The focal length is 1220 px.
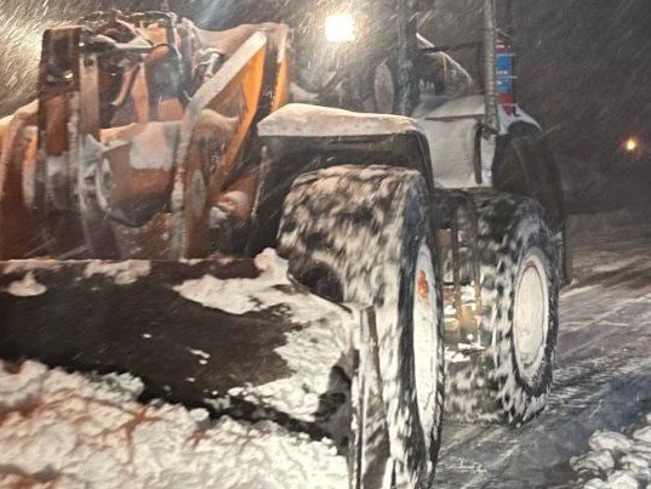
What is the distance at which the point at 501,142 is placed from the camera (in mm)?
7624

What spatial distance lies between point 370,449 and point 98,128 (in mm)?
1841

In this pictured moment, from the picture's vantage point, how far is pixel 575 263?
630 inches

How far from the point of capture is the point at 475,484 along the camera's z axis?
5630 mm

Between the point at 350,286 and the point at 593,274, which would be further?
the point at 593,274

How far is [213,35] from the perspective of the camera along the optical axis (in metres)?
5.97

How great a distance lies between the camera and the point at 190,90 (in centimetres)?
541

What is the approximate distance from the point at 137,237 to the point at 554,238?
12.2 feet

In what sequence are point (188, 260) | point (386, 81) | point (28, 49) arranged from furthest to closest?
point (28, 49) > point (386, 81) > point (188, 260)

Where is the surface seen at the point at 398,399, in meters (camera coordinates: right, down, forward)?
(0.26, 0.58, 4.71)

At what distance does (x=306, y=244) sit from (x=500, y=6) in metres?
3.45

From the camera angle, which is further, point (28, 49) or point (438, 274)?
point (28, 49)

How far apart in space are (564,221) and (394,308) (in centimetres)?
455

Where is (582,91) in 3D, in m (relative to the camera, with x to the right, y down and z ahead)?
(11.07, -6.74, 56.28)

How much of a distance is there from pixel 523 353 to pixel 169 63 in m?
3.01

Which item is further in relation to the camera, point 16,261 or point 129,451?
point 16,261

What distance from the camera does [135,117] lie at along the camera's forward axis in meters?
5.25

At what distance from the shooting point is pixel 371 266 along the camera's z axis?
470cm

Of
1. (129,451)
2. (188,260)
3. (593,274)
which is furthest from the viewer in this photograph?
(593,274)

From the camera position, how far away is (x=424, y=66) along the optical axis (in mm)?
7990

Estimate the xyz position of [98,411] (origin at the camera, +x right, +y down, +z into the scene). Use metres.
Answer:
(-0.70, 0.52, 3.73)

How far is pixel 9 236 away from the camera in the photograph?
17.0ft

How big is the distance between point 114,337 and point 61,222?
1.22 meters
